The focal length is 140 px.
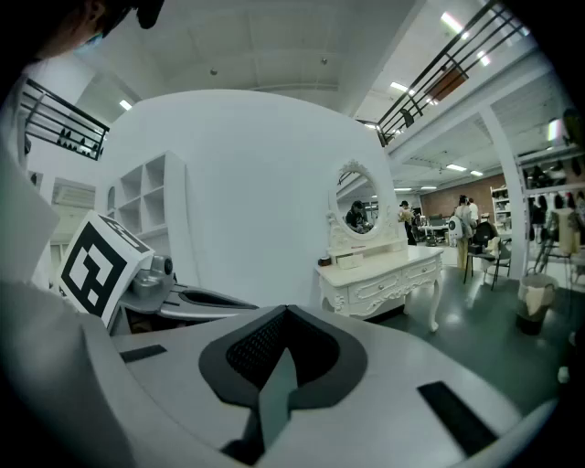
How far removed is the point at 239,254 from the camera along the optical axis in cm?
105.2

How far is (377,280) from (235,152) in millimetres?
1423

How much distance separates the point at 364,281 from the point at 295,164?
1.015 meters

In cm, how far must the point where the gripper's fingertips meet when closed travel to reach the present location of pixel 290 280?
102.9

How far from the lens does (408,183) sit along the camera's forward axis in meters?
3.739

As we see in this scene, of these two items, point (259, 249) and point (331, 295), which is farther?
point (259, 249)

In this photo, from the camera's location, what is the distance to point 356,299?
2.282ft

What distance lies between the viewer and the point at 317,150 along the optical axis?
1099 millimetres

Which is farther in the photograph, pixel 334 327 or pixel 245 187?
pixel 245 187

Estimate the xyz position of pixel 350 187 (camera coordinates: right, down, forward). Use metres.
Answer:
(0.563, -0.467, 1.191)

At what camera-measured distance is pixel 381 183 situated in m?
1.133

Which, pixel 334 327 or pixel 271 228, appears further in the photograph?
pixel 271 228

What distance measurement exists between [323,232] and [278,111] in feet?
4.072

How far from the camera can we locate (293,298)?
3.598ft

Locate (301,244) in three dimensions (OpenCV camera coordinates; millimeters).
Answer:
(86, 56, 1100)

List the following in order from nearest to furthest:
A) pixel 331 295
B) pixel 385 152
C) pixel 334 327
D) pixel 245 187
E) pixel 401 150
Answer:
pixel 334 327 < pixel 331 295 < pixel 245 187 < pixel 401 150 < pixel 385 152

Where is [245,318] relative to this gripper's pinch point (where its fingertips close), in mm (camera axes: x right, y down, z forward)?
(-24, 3, -22)

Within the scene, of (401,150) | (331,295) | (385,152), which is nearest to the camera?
(331,295)

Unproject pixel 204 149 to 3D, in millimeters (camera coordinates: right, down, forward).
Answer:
(-780, -799, 1004)

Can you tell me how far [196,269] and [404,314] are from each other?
2.109 meters

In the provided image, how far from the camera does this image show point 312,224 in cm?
110.7

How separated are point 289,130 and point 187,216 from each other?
117.3cm

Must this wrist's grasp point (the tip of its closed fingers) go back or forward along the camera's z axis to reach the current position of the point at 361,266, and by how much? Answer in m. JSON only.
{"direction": "forward", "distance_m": 0.749}

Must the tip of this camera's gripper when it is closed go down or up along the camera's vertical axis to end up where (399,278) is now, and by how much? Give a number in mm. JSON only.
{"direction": "down", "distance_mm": 208}

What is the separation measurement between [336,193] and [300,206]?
1.126 feet

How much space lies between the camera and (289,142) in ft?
3.529

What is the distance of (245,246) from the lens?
105.7 centimetres
